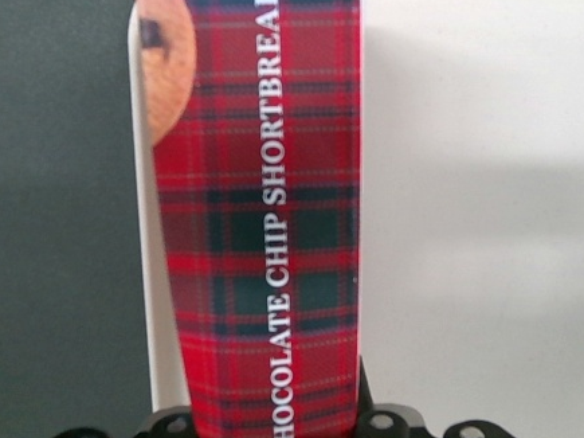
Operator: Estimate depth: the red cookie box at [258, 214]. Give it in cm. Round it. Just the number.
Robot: 10
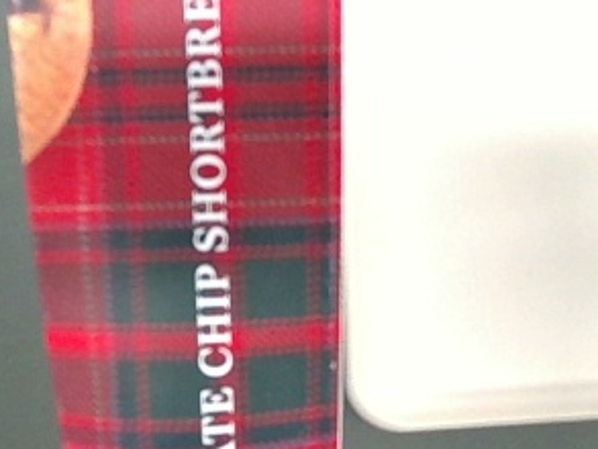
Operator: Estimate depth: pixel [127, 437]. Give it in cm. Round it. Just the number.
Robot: 10
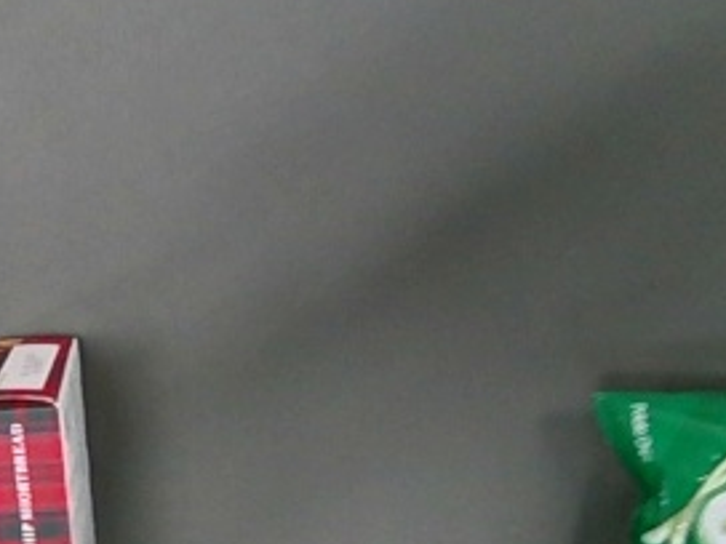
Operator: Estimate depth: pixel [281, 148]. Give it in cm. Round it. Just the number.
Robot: 44
